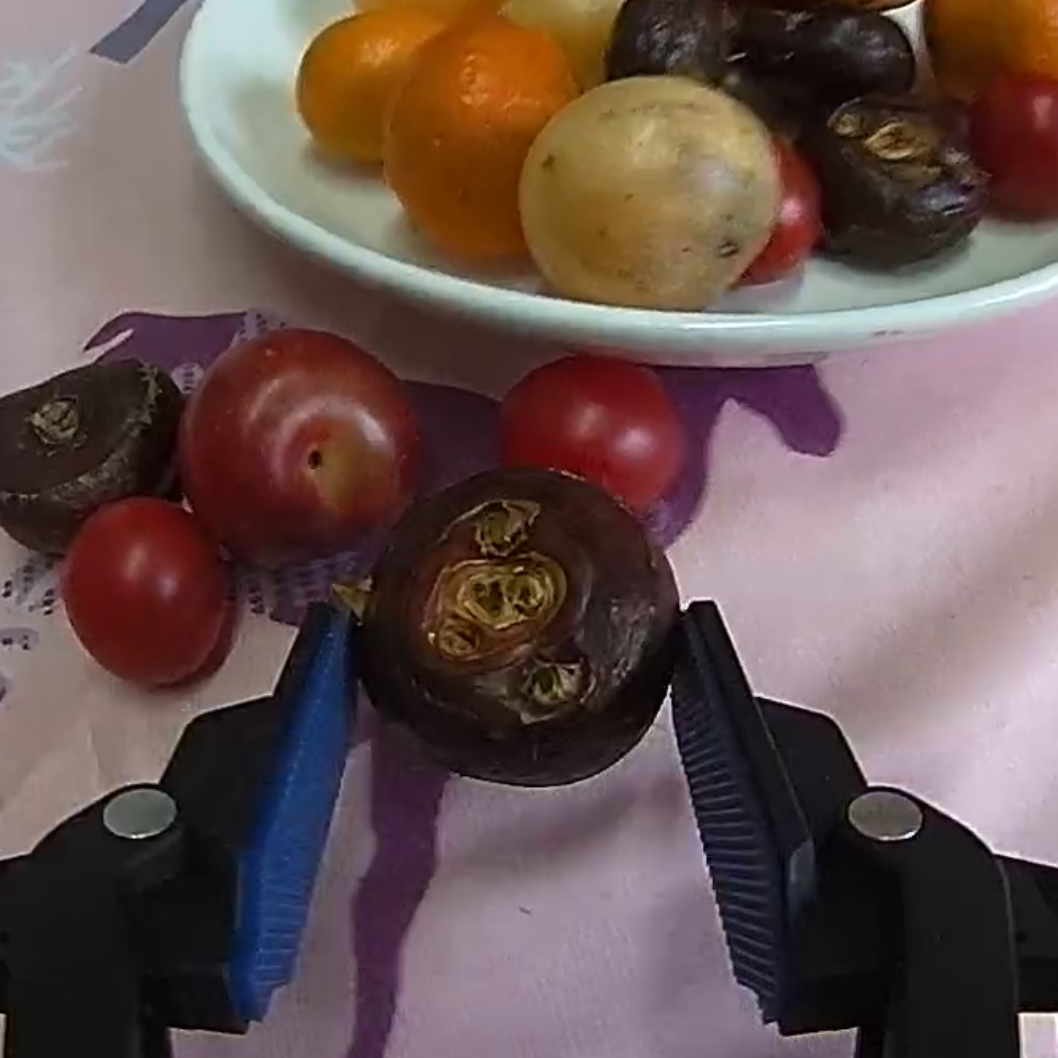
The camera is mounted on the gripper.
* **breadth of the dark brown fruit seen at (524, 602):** 37mm.
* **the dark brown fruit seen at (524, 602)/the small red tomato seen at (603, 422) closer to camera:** The dark brown fruit.
